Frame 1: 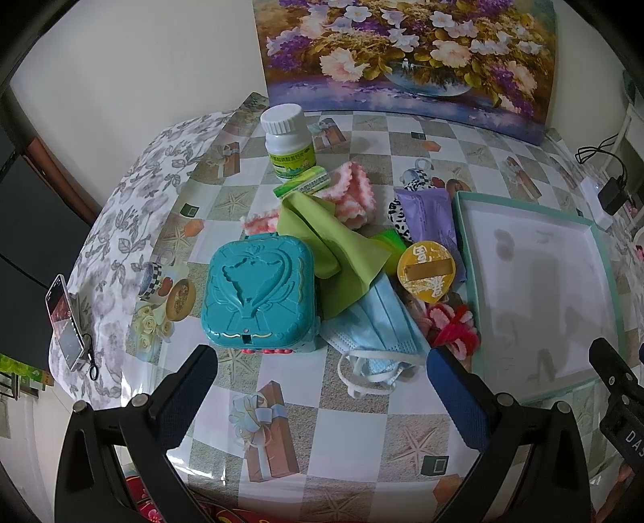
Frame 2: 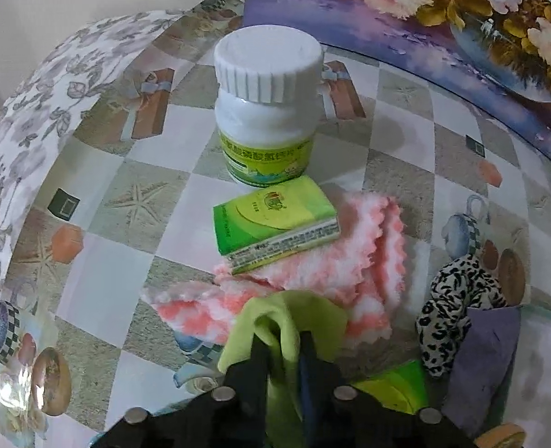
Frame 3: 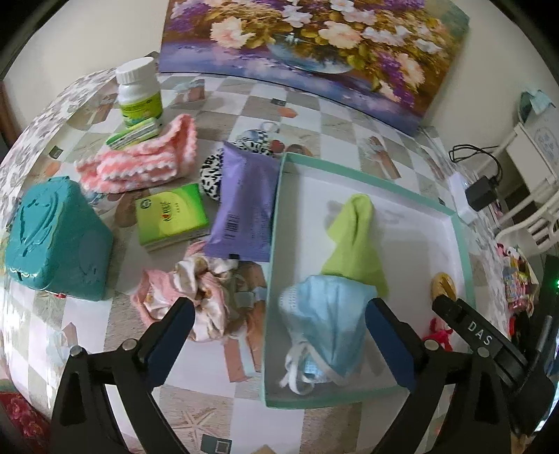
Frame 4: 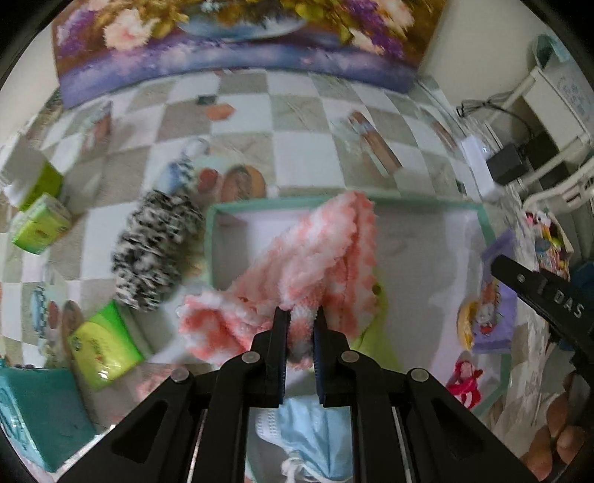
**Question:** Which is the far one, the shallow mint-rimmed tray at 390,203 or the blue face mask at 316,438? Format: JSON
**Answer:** {"result": "shallow mint-rimmed tray"}

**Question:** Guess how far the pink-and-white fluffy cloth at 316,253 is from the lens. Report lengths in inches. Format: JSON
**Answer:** {"result_in": 4.7}

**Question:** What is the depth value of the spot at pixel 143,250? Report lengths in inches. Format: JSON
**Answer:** {"result_in": 4.6}

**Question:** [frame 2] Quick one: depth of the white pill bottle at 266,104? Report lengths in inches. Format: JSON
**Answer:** {"result_in": 4.8}

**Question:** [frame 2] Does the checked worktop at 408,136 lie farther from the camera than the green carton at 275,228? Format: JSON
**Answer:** {"result": true}

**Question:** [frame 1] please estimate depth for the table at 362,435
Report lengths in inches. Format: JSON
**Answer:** {"result_in": 7.2}

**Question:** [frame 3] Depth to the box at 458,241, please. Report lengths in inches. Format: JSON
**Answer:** {"result_in": 9.9}

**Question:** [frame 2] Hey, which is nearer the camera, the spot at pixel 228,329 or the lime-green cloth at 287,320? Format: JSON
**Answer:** {"result": "lime-green cloth at 287,320"}

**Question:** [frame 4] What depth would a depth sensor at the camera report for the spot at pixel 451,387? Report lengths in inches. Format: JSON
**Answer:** {"result_in": 6.2}

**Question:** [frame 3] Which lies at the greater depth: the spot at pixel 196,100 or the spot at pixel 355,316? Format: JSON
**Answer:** {"result": "spot at pixel 196,100"}

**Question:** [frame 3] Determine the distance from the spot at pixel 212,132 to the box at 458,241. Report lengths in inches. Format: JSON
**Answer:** {"result_in": 15.7}

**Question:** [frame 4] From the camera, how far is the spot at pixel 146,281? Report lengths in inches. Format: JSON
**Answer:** {"result_in": 4.9}

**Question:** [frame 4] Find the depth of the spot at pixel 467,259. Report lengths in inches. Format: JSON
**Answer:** {"result_in": 8.2}

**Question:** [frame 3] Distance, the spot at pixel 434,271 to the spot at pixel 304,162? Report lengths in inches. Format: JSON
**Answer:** {"result_in": 8.9}

